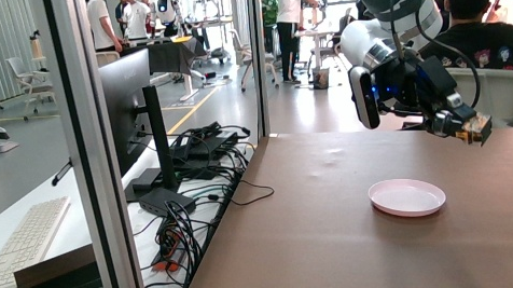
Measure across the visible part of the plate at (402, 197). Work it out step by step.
Physical span ≈ 18.0 cm
Edges: (370, 197), (445, 197)
Apparent span = 445 - 370 = 75 px
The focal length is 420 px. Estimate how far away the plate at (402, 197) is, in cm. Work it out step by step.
Distance from the camera = focal length × physical span / apparent span = 420 × 18.0 / 75 = 100.8 cm
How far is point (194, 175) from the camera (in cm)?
137.8
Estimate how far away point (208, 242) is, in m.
1.009
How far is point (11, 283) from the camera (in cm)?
90.6
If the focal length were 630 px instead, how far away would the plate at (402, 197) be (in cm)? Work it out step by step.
Distance from the camera = focal length × physical span / apparent span = 630 × 18.0 / 75 = 151.2 cm
